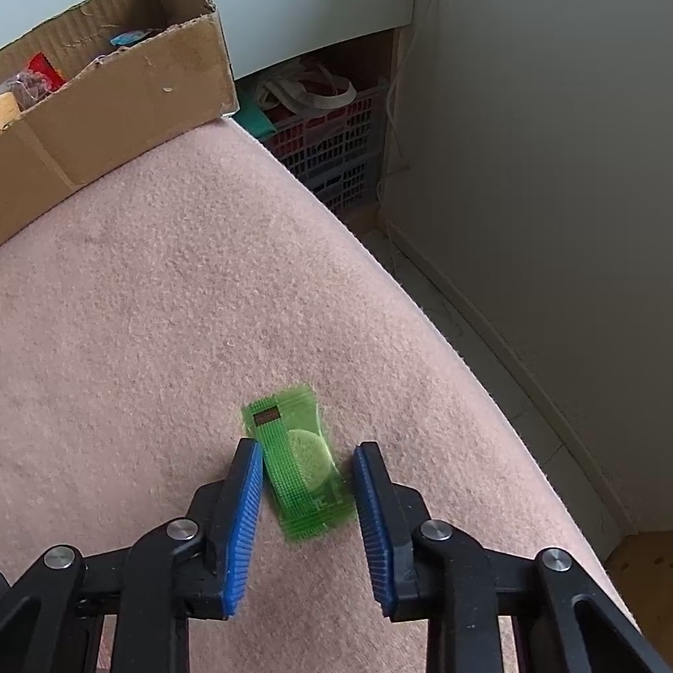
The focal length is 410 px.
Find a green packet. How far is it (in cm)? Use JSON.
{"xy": [313, 494], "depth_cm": 11.9}
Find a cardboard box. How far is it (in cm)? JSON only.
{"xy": [122, 104], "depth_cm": 15.3}
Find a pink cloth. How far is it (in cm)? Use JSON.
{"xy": [74, 387], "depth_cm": 14.2}
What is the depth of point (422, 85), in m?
0.54
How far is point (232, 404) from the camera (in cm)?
13.5
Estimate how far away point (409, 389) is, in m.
0.13
